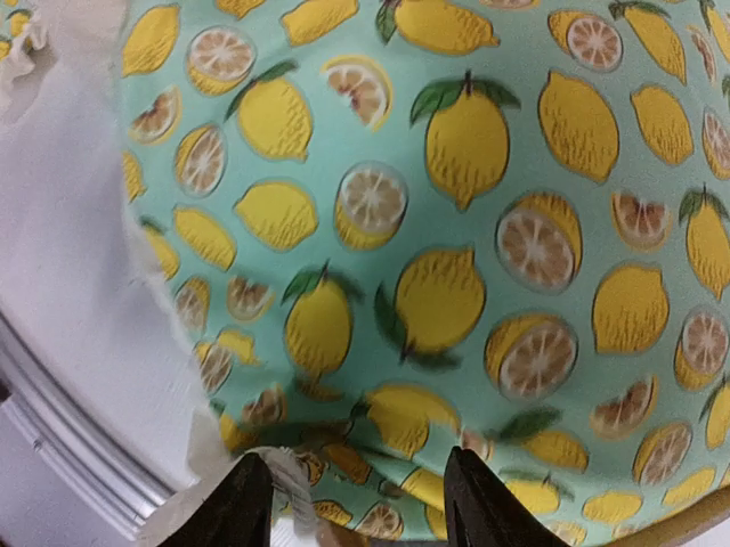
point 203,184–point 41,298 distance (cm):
29
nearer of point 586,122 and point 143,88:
point 586,122
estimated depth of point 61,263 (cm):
26
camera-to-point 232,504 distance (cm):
7
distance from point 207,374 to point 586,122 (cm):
13
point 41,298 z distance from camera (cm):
26
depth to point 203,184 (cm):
10
